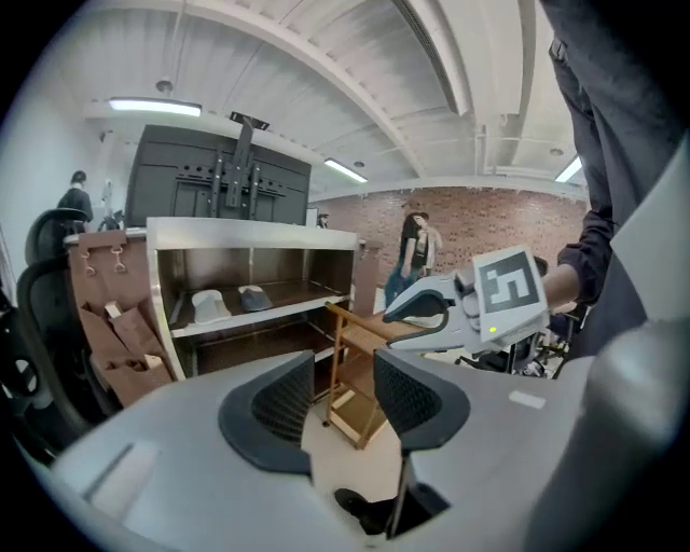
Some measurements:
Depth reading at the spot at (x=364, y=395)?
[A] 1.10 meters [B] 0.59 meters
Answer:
B
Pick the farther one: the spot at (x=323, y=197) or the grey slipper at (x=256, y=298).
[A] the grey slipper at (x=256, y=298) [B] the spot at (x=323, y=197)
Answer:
B
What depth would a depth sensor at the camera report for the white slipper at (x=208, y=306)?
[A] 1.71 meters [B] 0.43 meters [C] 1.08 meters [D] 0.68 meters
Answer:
B
